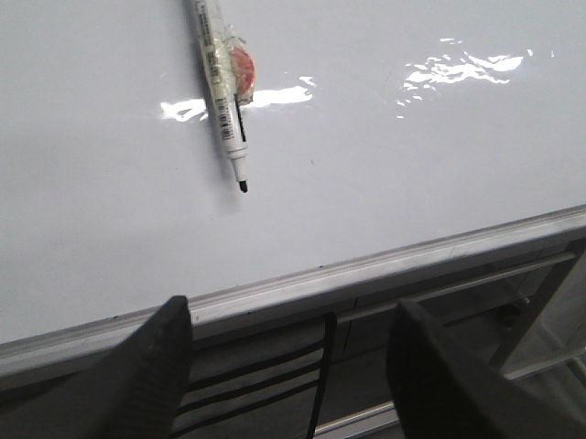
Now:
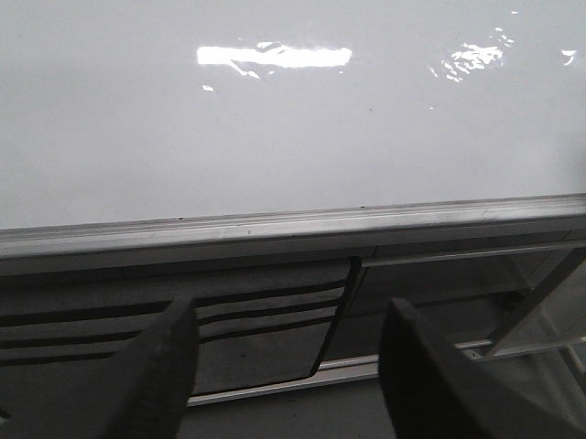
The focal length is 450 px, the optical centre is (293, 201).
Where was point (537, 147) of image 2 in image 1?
[495, 173]
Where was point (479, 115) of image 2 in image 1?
[427, 150]
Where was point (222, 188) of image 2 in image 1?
[158, 274]
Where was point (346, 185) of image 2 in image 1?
[299, 246]
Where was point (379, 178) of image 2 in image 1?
[334, 233]
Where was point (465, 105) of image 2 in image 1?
[411, 142]
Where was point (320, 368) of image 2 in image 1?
[317, 433]
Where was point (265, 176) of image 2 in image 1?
[207, 251]
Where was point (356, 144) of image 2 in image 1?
[302, 201]
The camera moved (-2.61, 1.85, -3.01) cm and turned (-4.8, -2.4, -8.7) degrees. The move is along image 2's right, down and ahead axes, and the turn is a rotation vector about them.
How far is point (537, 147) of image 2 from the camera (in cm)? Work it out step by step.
Match in image 1: (495, 173)
Lens distortion: small
Without the rotation = (495, 173) rotated by (4.8, 2.4, 8.7) degrees = (524, 167)
Shift in y = 167 - 147 = 20 px
Pixels from centre = 167 - 201 = -34 px
Depth = (focal length · move down - pixels from centre · move ahead) / shift = (450 · 1.85 - (-34) · (-3.01)) / 20 = (832.5 - 102.34) / 20 = 730.16 / 20 = 36.5 cm
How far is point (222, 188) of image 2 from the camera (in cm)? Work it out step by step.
Match in image 1: (158, 274)
Lens distortion: small
Without the rotation = (158, 274) rotated by (4.8, 2.4, 8.7) degrees = (173, 216)
Shift in x = 173 - 222 = -49 px
Pixels from centre = 173 - 293 = -120 px
Depth = (focal length · move right - pixels from centre · move ahead) / shift = (450 · (-2.61) - (-120) · (-3.01)) / (-49) = (-1174.5 - 361.2) / (-49) = -1535.7 / (-49) = 31.3 cm
